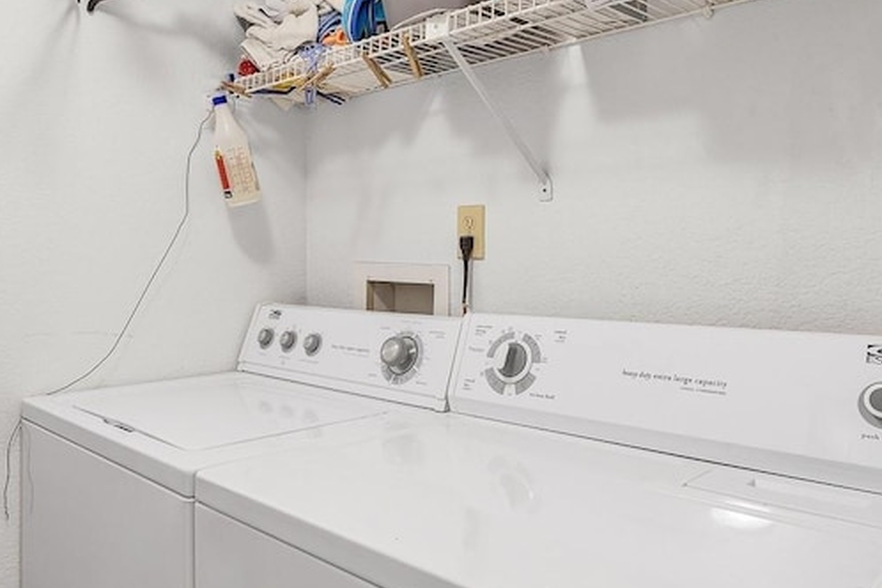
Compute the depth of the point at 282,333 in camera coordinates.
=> 197.2 cm
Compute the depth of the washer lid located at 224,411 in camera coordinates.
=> 159.5 cm
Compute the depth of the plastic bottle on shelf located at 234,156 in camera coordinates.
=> 198.6 cm
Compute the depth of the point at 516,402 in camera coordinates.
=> 147.8 cm
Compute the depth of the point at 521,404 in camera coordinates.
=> 147.1 cm
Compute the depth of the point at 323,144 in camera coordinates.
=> 217.4 cm
